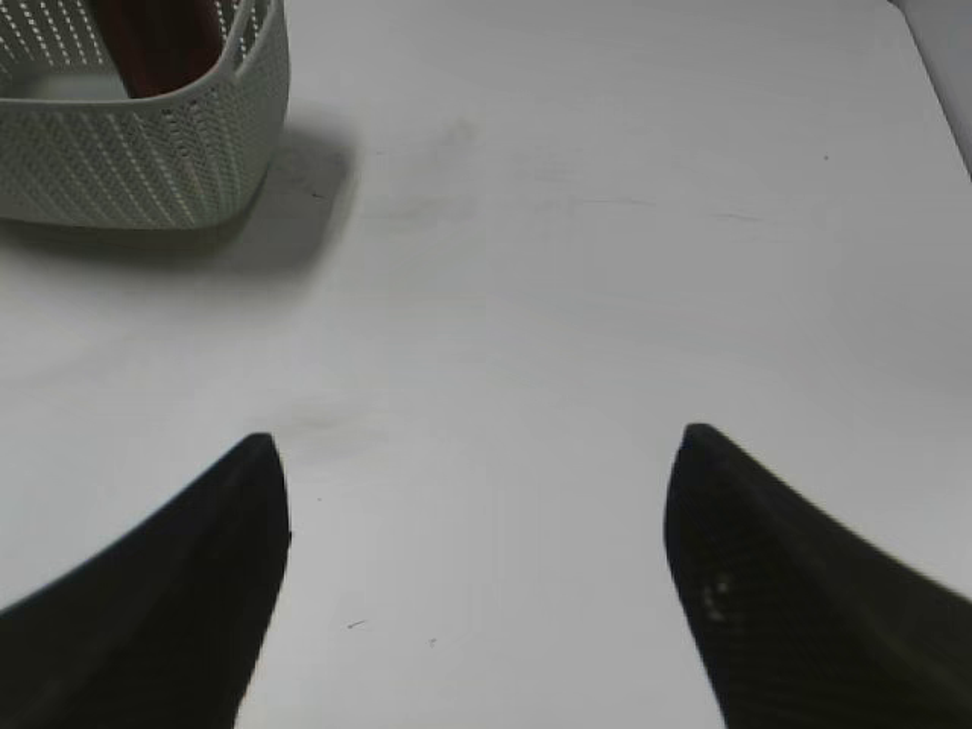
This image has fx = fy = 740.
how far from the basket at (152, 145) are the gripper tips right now Estimated at 270 millimetres.
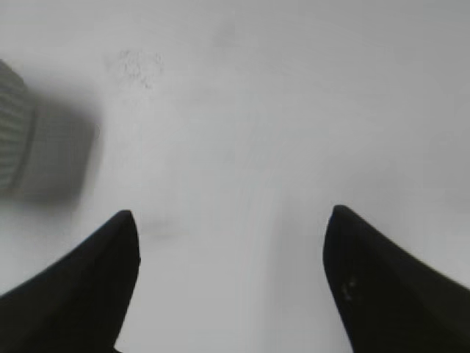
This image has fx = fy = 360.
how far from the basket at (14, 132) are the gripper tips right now Estimated at 298 millimetres.
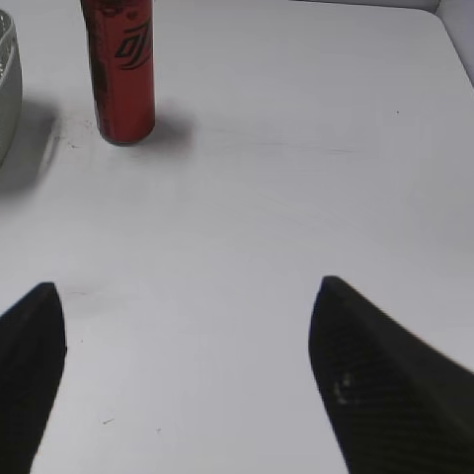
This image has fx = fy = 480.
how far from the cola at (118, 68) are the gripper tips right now Estimated at 312 millimetres.
